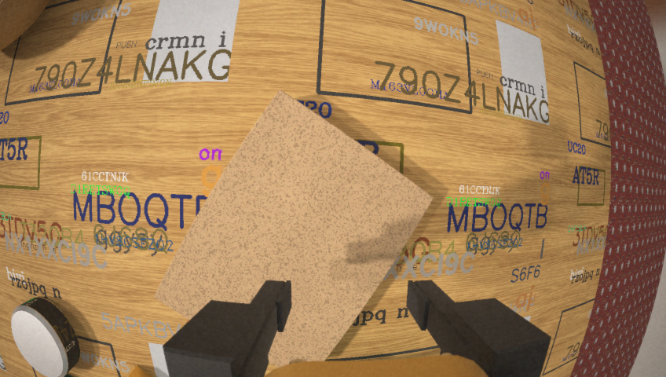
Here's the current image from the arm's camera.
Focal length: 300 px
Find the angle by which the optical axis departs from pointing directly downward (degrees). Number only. 11
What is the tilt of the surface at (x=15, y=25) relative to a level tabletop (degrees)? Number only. 62
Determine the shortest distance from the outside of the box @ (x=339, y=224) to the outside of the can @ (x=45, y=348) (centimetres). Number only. 13.5
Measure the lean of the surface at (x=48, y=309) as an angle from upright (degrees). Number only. 0
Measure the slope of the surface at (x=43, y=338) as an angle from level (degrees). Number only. 0
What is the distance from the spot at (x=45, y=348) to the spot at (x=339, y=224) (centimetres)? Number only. 31.5
